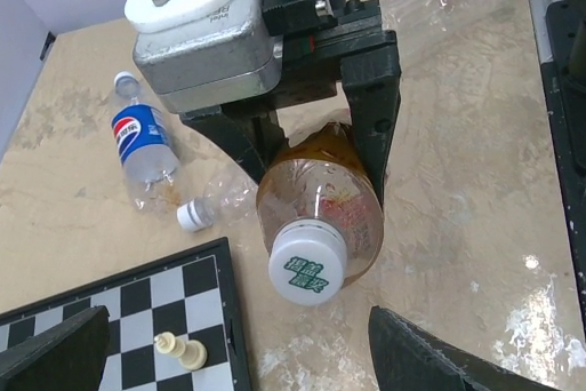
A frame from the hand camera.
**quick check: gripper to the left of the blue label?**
no

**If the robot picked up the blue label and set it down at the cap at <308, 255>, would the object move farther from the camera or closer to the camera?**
closer

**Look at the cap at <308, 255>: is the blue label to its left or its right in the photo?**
left

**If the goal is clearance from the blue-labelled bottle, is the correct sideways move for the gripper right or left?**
right

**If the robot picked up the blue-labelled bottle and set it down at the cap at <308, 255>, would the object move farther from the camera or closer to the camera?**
closer

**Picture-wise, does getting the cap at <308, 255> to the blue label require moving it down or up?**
up

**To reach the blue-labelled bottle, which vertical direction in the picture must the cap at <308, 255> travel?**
up

